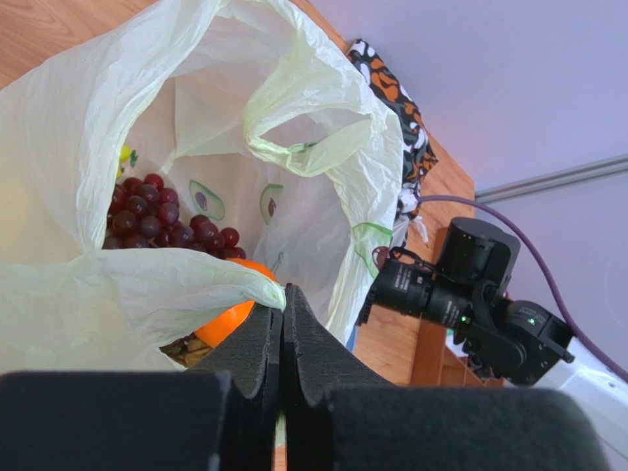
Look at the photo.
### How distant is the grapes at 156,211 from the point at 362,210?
~18cm

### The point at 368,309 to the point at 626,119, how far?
~71cm

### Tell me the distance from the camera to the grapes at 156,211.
~37cm

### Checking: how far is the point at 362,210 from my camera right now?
~35cm

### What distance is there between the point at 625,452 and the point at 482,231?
~23cm

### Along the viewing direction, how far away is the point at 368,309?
~48cm

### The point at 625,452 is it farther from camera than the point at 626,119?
no

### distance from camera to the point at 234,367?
~8cm

